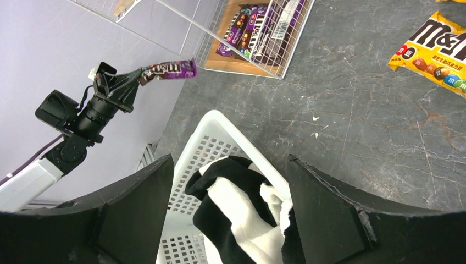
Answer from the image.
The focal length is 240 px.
From the wrist camera's view, which side of the packet at <170, 70> faces toward the gripper: left or right?

right

If the image were cropped to keep only x >= width / 2, would the yellow candy bag at <431, 54> be cut out?

no

